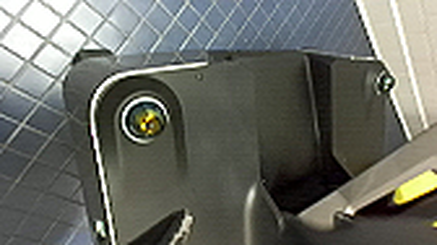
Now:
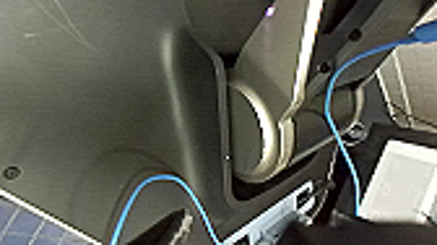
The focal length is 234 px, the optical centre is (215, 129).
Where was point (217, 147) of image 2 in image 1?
out of view
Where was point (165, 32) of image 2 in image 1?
[246, 193]
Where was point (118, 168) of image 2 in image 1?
out of view
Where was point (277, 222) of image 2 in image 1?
out of view
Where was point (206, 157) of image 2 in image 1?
out of view
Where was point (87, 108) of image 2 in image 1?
out of view
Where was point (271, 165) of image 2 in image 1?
out of view
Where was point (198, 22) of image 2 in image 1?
[262, 164]
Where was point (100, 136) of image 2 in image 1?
out of view
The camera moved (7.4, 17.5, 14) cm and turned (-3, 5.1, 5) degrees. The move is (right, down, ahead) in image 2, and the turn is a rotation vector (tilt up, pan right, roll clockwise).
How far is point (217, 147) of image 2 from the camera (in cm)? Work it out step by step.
Match in image 1: out of view, so can't triangulate
Depth ≈ 24.8 cm
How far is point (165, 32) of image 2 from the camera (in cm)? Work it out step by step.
Match in image 1: (246, 193)
Lens distortion: small
Without the rotation = (246, 193) rotated by (3, -5.1, -5) degrees = (230, 178)
Disparity in y = 178 - 32 = 146 px
Pixels from centre = 178 - 129 = 49 px
Depth = (focal length × move down - pixels from centre × move ahead) / disparity = (234 × 17.5 - 49 × 14) / 146 = (4095 - 686) / 146 = 3409 / 146 = 23.3 cm
